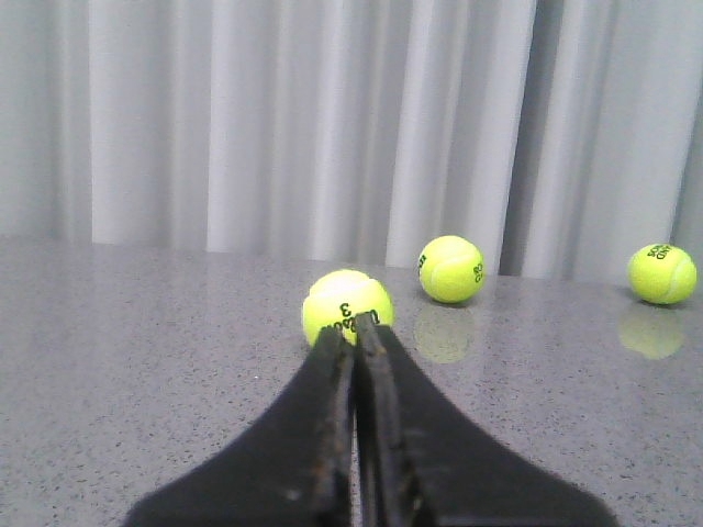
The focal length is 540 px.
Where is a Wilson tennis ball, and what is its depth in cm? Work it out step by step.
Location: (345, 293)
Endpoints: (303, 327), (383, 287)
Span in pixels = sqrt((383 - 303)^2 + (327 - 287)^2) = 89 px
Actual span: about 6.4 cm
Depth = focal length * actual span / span in pixels = 540 * 6.4 / 89 = 38.8 cm
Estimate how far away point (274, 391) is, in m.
0.353
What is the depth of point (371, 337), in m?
0.104
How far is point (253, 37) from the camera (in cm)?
63.8
